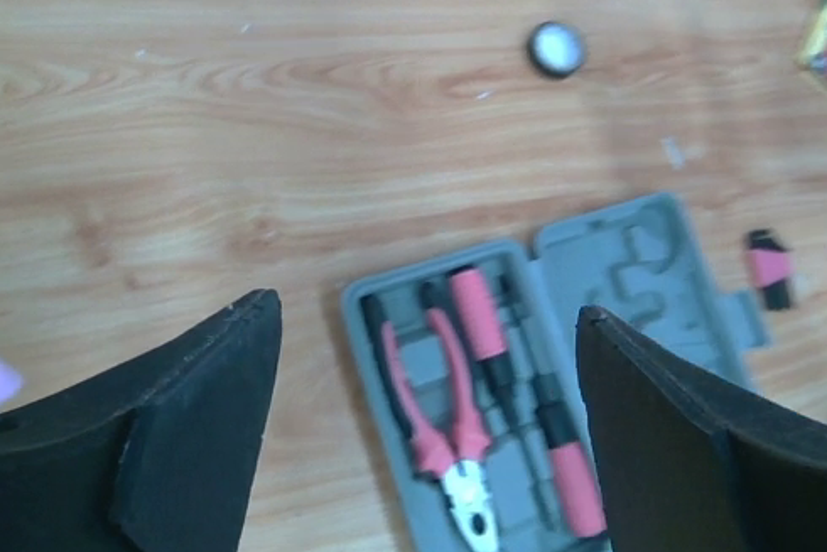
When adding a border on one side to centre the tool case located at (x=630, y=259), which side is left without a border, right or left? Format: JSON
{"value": "left"}

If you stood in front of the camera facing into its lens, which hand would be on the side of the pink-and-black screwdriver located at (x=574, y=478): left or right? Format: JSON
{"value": "left"}

